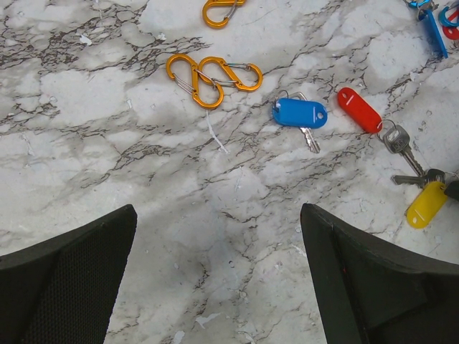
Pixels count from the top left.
Turn the image a quarter turn anticlockwise: which of the yellow-tagged key at (429, 202) or the orange clip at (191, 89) is then nearer the right-hand edge? the yellow-tagged key
If the robot's rightward approach in the camera view was meant to end in line with the red-tagged key at (351, 102), which error did it make, overshot or stopped short? stopped short
From the viewpoint of someone looking out from the camera, is the yellow-tagged key at (429, 202) on their right or left? right
For someone facing the lens head-on, which arm, left or right, would have to reach across their body to touch the yellow-tagged key at (429, 202)? right
If something is placed just left of the orange clip in the picture, is it on the side of the orange clip that faces the glossy blue-tagged key at (290, 112)? no
Plotting raw top-origin pixel (x, y) centers on a standard y-up chart, which point sits nearer the chart's top, the yellow-tagged key at (429, 202) or the red-tagged key at (351, 102)? the yellow-tagged key
